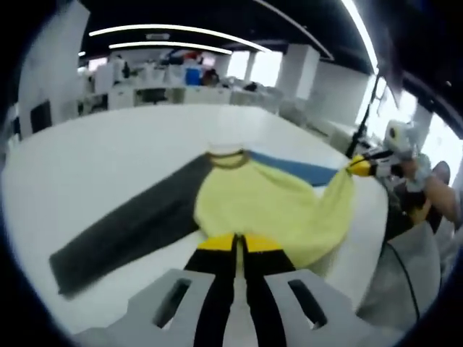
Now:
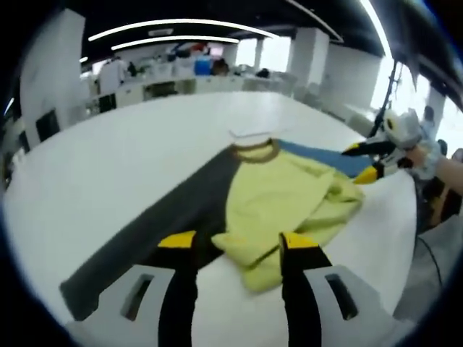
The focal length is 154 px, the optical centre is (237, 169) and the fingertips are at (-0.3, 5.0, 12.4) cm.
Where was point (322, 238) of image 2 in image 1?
[285, 241]
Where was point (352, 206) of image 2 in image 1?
[313, 214]
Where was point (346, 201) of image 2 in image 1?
[307, 208]
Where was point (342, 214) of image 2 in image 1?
[304, 220]
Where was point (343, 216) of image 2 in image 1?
[305, 222]
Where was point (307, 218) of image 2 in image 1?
[270, 222]
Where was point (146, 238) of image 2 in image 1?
[123, 228]
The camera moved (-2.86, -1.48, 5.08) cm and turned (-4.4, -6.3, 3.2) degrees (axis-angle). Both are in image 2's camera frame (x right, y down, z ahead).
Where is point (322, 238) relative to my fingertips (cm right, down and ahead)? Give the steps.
Match in image 1: (285, 241)
Lens distortion: too large to triangulate
Depth by eye ≈ 19.4 cm
Right of the camera ≈ 13.0 cm
Down from the camera ≈ 10.5 cm
From the fingertips = (right, down, depth) − fingertips = (13.0, 10.5, 19.4) − (-0.3, 5.0, 12.4) = (13.3, 5.5, 7.0) cm
Between the fingers? no
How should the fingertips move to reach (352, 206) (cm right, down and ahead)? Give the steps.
Match in image 1: (313, 214)
Lens distortion: too large to triangulate
Depth by eye ≈ 23.5 cm
Right of the camera ≈ 22.7 cm
Down from the camera ≈ 7.2 cm
From the fingertips = (right, down, depth) − fingertips = (22.7, 7.2, 23.5) − (-0.3, 5.0, 12.4) = (23.0, 2.2, 11.1) cm
Between the fingers? no
